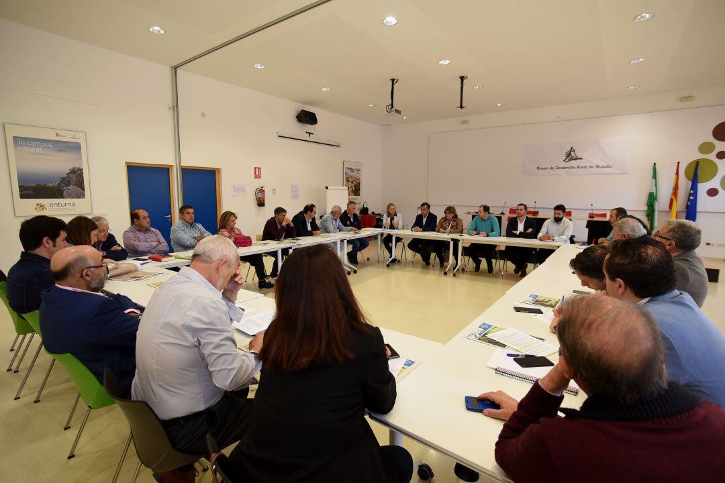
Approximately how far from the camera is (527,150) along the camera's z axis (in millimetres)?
8930

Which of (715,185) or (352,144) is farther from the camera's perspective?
(352,144)

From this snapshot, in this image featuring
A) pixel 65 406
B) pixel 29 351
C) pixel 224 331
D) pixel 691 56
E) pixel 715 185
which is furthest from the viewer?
pixel 715 185

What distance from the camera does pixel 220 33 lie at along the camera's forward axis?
15.3 feet

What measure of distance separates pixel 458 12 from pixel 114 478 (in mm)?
5018

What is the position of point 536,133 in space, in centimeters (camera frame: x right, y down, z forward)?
(433, -271, 879)

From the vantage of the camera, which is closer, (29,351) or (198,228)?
(29,351)

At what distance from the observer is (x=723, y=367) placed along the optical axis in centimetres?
113

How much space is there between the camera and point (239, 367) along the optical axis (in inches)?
55.1

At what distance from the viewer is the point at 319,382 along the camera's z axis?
3.24 ft

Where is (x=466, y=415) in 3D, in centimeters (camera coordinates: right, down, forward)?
(37, 62, 125)

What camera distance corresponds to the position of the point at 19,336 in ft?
11.6

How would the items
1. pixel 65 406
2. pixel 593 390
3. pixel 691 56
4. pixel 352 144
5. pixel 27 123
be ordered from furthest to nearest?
1. pixel 352 144
2. pixel 691 56
3. pixel 27 123
4. pixel 65 406
5. pixel 593 390

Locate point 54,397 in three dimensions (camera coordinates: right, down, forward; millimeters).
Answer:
(-2206, 1116, 2518)

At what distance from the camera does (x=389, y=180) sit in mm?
11234

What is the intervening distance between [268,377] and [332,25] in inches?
180

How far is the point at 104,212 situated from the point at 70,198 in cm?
45

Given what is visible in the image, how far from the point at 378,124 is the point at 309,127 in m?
3.05

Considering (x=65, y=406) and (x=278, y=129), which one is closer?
(x=65, y=406)

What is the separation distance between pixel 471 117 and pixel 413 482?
31.0 ft

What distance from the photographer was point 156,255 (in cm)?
390

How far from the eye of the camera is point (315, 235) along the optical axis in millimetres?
6426

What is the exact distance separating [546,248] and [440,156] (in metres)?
5.14
